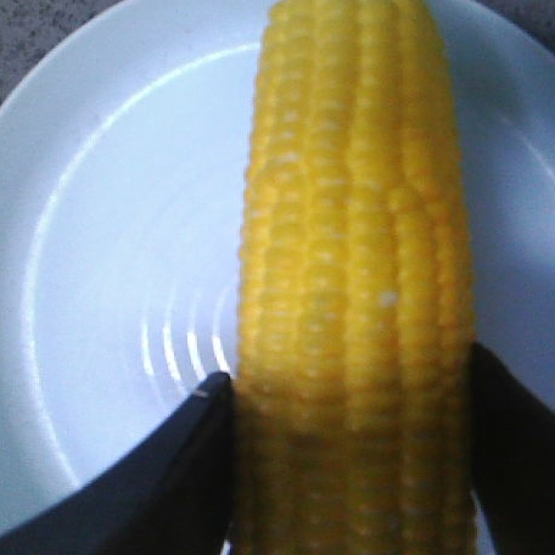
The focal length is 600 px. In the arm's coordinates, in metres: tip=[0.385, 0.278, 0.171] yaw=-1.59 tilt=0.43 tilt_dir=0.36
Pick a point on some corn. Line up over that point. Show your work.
Corn: pixel (356, 317)
Going straight down, the gripper lands at: (361, 413)
Gap right in the picture ≈ 0.004 m
Gap up in the picture ≈ 0.020 m
Picture right, in the arm's axes = (cos(yaw), sin(yaw)) = (cos(-1.59), sin(-1.59)) = (-0.019, -1.000)
Picture up, in the arm's axes = (-sin(yaw), cos(yaw)) = (1.000, -0.019)
Move = gap right · picture right + gap up · picture up = 0.004 · (-0.019, -1.000) + 0.020 · (1.000, -0.019) = (0.020, -0.004) m
New position = tip + move = (0.385, 0.278) + (0.020, -0.004) = (0.405, 0.274) m
Distance to move = √(0.020² + (-0.004)²) = 0.02040 m
Already lined up (within 0.02 m)? 0.02040 ≥ 0.02, so no
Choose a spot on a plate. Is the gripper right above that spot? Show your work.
Plate: pixel (101, 189)
Going straight down, the gripper lands at: (361, 413)
Gap right in the picture ≈ -0.076 m
Gap up in the picture ≈ 0.052 m
Picture right, in the arm's axes = (cos(yaw), sin(yaw)) = (cos(-1.59), sin(-1.59)) = (-0.019, -1.000)
Picture up, in the arm's axes = (-sin(yaw), cos(yaw)) = (1.000, -0.019)
Move = gap right · picture right + gap up · picture up = -0.076 · (-0.019, -1.000) + 0.052 · (1.000, -0.019) = (0.053, 0.075) m
New position = tip + move = (0.385, 0.278) + (0.053, 0.075) = (0.438, 0.353) m
Distance to move = √(0.053² + 0.075²) = 0.092 m
Lined up (within 0.02 m)? 0.092 ≥ 0.02, so no
